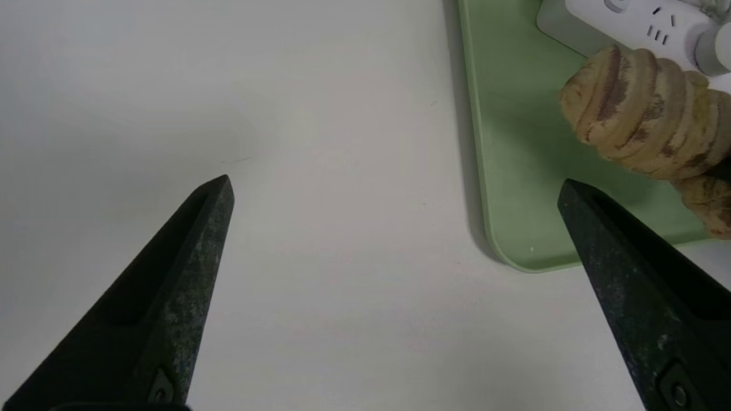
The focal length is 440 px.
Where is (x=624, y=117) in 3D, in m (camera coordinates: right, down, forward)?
(0.132, -0.045, 0.223)

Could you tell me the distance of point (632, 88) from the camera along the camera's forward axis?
0.716 ft

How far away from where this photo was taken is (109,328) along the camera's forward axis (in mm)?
73

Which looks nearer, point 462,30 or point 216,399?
point 216,399

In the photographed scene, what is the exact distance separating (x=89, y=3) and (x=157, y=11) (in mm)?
36

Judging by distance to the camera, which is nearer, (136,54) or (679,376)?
(679,376)

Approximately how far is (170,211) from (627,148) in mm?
252

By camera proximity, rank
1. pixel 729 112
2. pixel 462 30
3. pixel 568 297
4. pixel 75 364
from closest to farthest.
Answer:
pixel 75 364 < pixel 729 112 < pixel 462 30 < pixel 568 297

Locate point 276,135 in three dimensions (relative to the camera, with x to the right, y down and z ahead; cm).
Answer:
(-5.3, -4.2, 26.2)

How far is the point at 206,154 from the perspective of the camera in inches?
9.98

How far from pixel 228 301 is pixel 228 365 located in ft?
0.123

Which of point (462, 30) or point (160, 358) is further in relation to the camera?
point (462, 30)

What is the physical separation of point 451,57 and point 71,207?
0.245 meters

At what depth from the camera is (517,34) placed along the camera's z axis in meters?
0.296

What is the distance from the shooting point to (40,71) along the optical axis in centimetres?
23.6

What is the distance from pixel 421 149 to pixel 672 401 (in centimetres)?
21.6

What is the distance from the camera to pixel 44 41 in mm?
236

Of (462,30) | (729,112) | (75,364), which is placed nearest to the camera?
(75,364)

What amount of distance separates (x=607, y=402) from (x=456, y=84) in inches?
9.72

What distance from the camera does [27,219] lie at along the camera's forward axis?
233mm

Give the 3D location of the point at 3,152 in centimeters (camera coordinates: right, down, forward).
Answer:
(-19.4, -2.9, 23.1)

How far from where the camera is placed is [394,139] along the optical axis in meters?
0.278

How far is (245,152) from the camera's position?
10.18 inches
